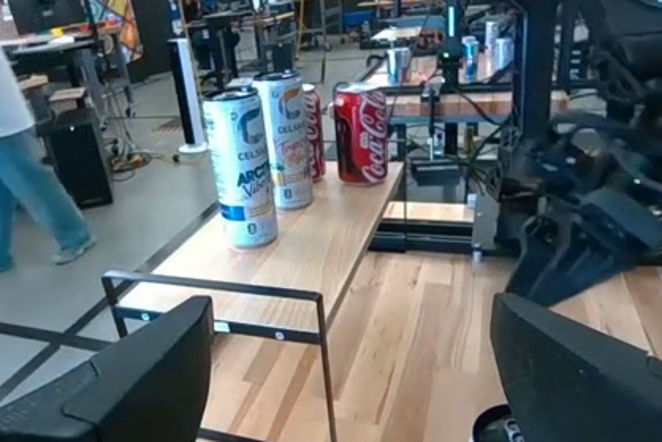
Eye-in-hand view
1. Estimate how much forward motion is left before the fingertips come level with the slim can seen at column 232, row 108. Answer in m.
Approximately 0.388 meters.
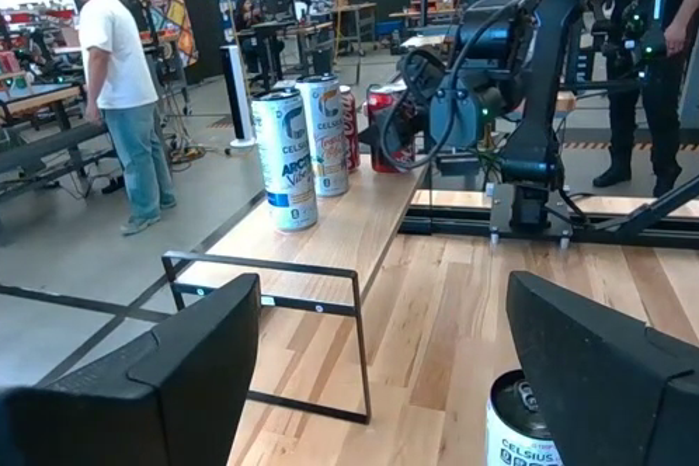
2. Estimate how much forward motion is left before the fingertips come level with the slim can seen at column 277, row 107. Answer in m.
Approximately 0.388 meters.
